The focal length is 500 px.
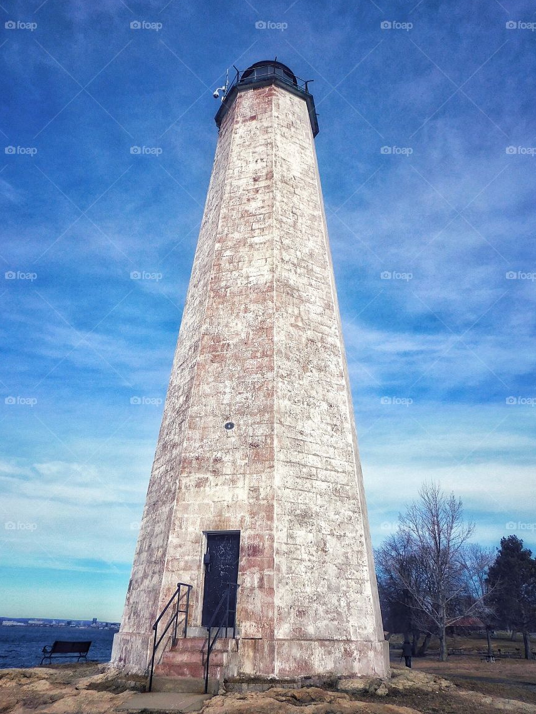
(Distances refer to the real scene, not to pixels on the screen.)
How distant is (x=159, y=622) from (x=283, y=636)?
2556mm

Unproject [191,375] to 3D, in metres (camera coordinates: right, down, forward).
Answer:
(-1.97, 0.47, 12.78)

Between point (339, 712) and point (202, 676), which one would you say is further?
point (202, 676)

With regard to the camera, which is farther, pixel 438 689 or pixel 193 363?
pixel 193 363

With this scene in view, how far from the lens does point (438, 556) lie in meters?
26.2

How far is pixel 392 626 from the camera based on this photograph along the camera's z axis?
43589 millimetres

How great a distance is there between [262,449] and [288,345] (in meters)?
2.94

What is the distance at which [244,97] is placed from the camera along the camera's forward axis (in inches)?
721

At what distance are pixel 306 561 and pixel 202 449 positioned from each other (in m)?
3.39

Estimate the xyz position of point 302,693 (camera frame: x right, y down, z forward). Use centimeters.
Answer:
(58, 576, 842)

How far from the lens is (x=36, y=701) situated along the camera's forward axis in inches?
318

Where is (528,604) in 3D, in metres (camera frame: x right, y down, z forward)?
(17.84, 16.97, 34.12)

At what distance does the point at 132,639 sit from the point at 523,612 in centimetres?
3011

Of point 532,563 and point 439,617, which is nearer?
point 439,617

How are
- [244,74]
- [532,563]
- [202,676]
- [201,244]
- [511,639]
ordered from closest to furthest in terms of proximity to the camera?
[202,676] → [201,244] → [244,74] → [532,563] → [511,639]

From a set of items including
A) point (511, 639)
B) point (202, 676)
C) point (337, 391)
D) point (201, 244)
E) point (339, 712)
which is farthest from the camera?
point (511, 639)

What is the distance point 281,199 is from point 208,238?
2.57 m

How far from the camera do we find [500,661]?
23.8 metres

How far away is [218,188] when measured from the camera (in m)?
16.5

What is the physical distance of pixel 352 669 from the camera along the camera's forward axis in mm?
9834

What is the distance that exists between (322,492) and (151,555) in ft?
13.8

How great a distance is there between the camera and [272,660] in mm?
9211

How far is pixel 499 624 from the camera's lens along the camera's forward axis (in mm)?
36975
